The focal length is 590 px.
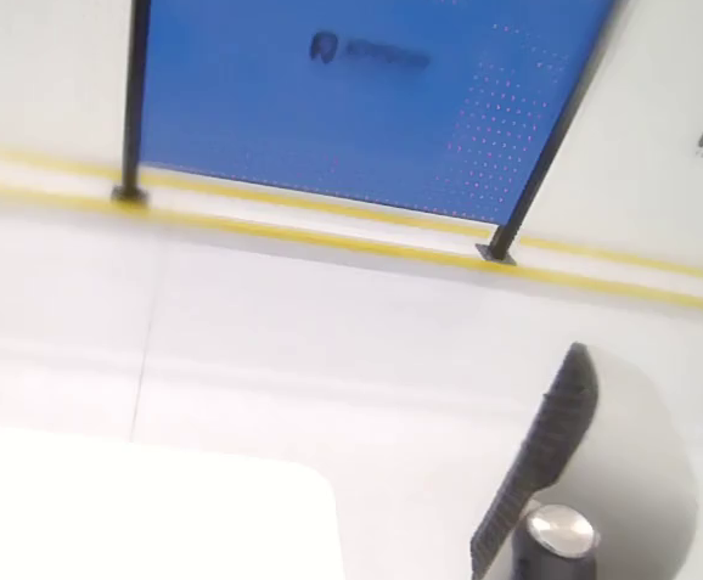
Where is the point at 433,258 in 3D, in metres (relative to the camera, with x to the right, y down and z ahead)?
(0.282, -0.104, 2.231)

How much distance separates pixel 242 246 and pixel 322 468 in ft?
3.008

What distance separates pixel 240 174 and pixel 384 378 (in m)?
0.981

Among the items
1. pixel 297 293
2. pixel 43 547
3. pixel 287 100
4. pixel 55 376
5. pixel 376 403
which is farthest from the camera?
pixel 287 100

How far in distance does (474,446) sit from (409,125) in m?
1.176

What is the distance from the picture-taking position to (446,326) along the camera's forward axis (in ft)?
6.220

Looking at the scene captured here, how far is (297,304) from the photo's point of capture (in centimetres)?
177.8

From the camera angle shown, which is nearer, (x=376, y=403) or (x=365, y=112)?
(x=376, y=403)

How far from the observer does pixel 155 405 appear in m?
1.296

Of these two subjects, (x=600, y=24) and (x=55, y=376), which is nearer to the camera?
(x=55, y=376)

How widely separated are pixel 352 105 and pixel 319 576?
188.8 centimetres

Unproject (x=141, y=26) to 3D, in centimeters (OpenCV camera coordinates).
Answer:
(-65.5, -82.2, 184.4)

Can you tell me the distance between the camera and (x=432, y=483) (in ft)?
4.426

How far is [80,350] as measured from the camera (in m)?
1.373

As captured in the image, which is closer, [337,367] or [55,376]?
[55,376]

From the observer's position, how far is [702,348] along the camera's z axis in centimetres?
222.4

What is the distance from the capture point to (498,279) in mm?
2233

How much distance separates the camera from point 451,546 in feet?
3.989

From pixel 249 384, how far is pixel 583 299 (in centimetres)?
135.8

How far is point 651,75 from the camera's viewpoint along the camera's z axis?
2237mm

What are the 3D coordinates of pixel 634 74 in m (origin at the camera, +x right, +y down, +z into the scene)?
(0.934, -0.711, 2.226)

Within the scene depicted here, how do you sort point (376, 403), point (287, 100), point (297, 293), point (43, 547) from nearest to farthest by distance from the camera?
point (43, 547) < point (376, 403) < point (297, 293) < point (287, 100)

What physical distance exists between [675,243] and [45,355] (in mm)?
2458
